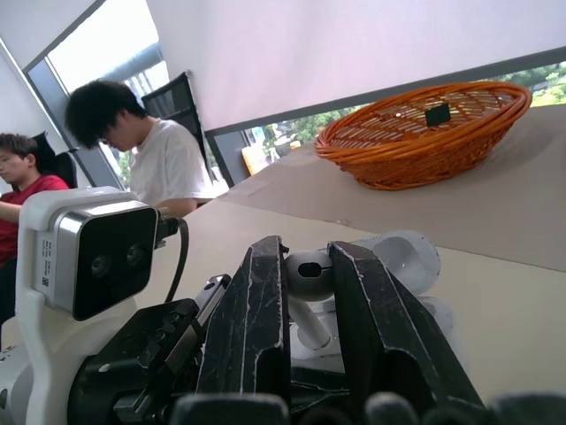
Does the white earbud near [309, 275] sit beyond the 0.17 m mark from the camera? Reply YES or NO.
NO.
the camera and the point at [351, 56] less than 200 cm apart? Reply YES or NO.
YES.
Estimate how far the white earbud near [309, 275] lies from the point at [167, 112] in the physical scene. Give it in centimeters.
Just about 128.8 cm.
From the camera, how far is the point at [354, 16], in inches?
30.6 in from the camera.
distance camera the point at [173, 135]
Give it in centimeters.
106.2 cm from the camera.
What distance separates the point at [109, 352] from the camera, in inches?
5.0 in or so.
